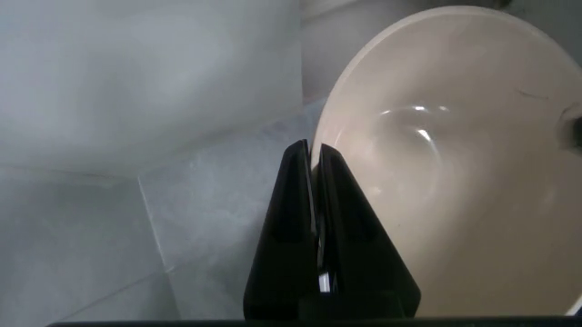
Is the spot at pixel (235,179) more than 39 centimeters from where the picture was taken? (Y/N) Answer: Y
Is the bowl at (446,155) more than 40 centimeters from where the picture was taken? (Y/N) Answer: N
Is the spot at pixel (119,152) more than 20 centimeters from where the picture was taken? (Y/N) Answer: Y
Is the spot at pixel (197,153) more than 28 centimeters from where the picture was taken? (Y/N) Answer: Y
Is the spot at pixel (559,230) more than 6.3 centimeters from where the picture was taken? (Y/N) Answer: Y
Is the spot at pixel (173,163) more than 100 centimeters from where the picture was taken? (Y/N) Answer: N
